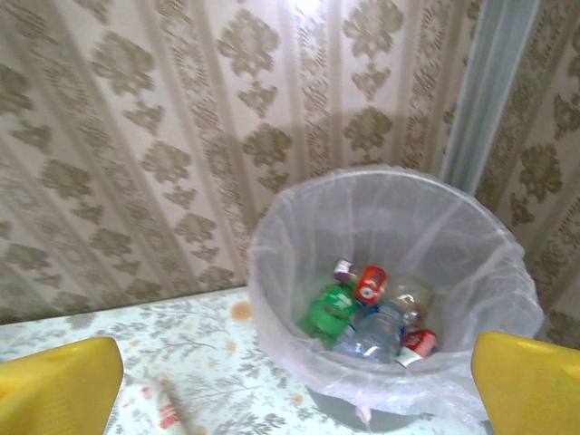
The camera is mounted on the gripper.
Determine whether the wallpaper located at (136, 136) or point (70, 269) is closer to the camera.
wallpaper located at (136, 136)
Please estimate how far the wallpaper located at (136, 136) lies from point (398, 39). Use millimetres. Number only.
342
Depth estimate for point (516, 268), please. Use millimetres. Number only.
325
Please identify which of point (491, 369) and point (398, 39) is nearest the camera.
point (491, 369)
